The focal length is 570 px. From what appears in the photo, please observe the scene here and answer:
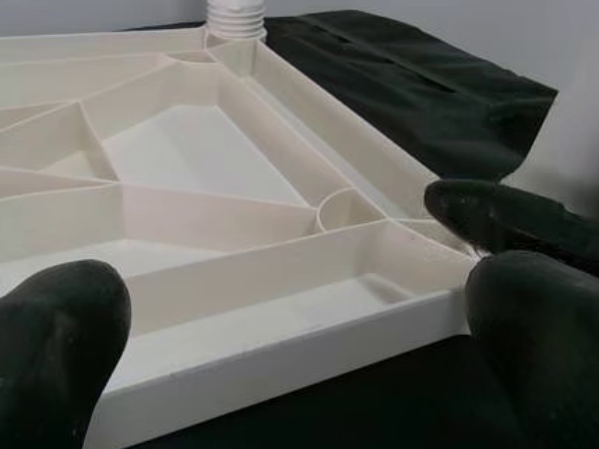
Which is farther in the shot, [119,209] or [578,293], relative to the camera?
[119,209]

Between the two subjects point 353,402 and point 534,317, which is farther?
point 353,402

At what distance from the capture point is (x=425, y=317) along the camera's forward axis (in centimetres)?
24.5

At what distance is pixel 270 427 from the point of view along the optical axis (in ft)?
0.715

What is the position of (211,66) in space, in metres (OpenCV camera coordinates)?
(-0.065, -0.117, 0.421)

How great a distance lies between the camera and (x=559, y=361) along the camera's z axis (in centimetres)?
7.8

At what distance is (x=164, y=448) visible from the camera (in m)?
0.204

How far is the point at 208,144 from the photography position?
375mm

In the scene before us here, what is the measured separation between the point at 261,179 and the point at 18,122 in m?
0.148

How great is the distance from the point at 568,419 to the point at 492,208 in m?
0.169

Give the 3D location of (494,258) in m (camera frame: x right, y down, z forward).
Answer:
(0.034, 0.006, 0.101)

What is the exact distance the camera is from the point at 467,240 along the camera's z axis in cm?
24.9

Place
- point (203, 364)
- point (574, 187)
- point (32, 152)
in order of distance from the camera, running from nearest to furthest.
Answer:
point (203, 364), point (574, 187), point (32, 152)

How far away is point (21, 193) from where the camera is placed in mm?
274

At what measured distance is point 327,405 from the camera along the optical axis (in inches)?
9.10

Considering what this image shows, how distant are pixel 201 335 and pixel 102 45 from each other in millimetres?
280

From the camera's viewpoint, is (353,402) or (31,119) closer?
(353,402)

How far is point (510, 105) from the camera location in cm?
50.3

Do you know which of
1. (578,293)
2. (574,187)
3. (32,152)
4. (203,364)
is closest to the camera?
(578,293)

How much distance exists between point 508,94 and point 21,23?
0.436 m

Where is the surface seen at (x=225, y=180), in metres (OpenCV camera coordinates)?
(-0.044, -0.026, 0.340)

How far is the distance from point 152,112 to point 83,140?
73 millimetres

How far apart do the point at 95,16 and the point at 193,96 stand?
0.614ft
